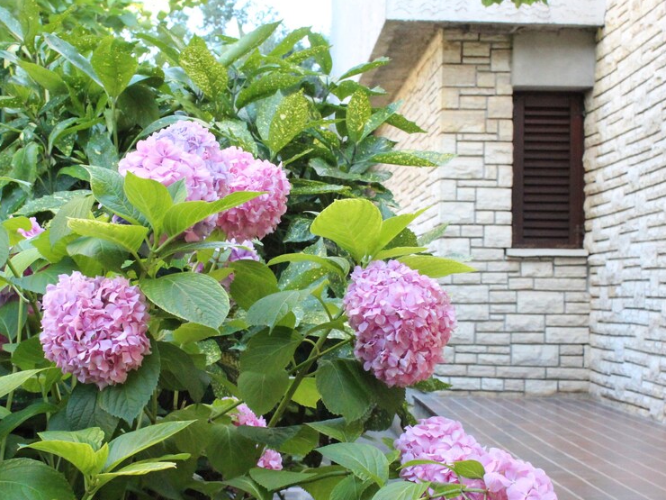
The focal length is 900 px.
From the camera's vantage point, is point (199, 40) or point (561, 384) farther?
point (561, 384)

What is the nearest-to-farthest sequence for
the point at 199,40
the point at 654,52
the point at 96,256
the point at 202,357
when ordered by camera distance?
the point at 96,256 → the point at 202,357 → the point at 199,40 → the point at 654,52

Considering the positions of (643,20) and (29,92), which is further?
(643,20)

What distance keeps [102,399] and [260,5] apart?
29676 millimetres

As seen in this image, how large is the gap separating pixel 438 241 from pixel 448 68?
155cm

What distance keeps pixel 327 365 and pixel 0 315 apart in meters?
0.46

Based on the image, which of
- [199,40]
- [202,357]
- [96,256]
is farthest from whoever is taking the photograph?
[199,40]

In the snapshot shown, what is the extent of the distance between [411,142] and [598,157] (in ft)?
7.78

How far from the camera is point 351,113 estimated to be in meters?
1.79

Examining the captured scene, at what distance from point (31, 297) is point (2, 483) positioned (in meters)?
0.33

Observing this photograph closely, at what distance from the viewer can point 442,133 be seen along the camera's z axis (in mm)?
8068

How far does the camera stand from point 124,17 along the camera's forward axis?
4198mm

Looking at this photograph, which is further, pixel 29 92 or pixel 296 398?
pixel 29 92

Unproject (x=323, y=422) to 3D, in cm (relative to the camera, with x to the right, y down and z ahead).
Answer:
(-1, 23, 118)

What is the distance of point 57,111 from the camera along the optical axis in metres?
1.70

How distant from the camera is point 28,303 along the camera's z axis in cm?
123

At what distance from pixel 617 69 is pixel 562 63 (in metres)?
0.64

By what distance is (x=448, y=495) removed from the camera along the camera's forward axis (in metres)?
1.05

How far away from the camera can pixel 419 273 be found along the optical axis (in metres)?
1.09

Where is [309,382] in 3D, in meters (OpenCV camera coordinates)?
(-0.03, 0.18, 1.23)

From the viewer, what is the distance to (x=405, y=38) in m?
8.49

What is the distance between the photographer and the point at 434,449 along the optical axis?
3.65 feet

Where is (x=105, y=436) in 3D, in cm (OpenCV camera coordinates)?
(-25, 21, 98)
